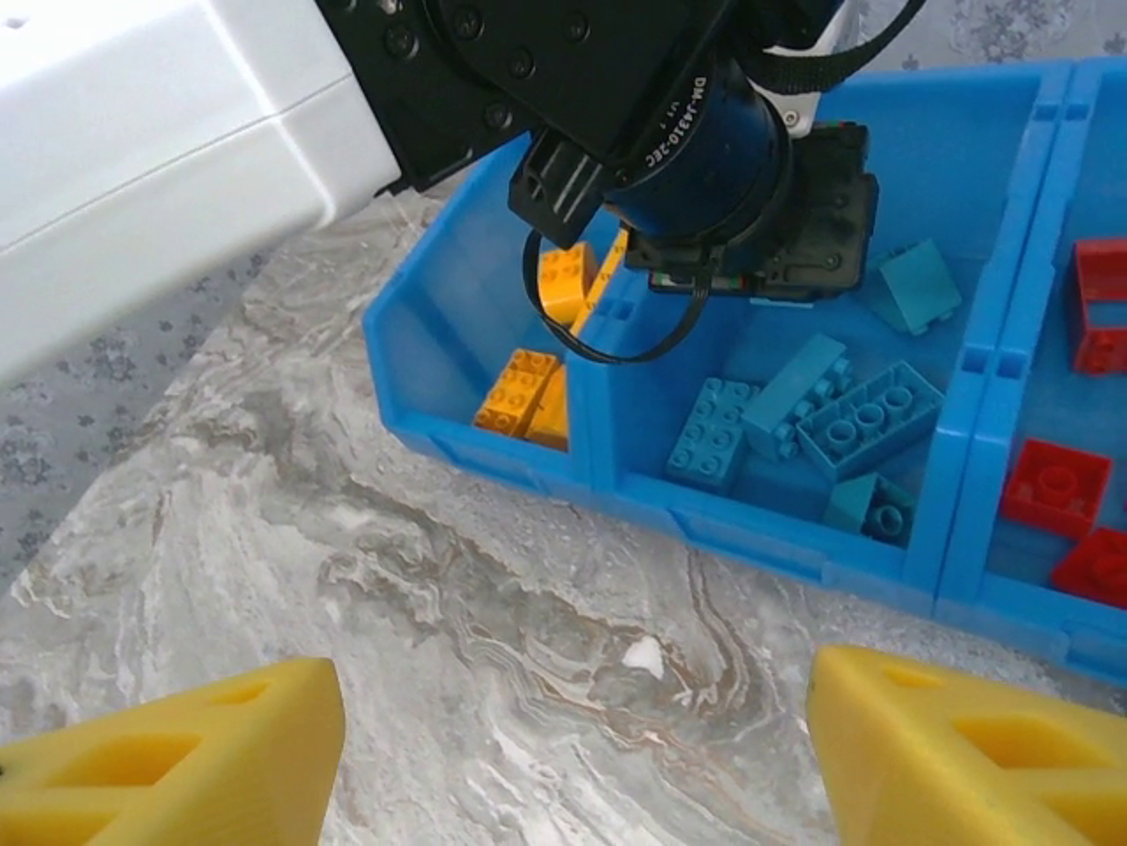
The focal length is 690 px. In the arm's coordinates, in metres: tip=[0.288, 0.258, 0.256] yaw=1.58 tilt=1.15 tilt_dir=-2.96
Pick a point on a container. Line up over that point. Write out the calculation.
Container: at (775, 531)
Going straight down, the gripper lands: below the image
Gap right in the image ≈ 0.024 m
Gap up in the image ≈ 0.114 m
Image right, in the arm's axes = (cos(yaw), sin(yaw)) = (cos(1.58), sin(1.58)) = (-0.009, 1.000)
Image up, in the arm's axes = (-sin(yaw), cos(yaw)) = (-1.000, -0.009)
Move = gap right · image right + gap up · image up = 0.024 · (-0.009, 1.000) + 0.114 · (-1.000, -0.009) = (-0.114, 0.023) m
New position = tip + move = (0.288, 0.258) + (-0.114, 0.023) = (0.174, 0.281) m
Distance to move = √((-0.114)² + 0.023²) = 0.116 m
Lined up already (within 0.02 m)? 0.116 ≥ 0.02, so no
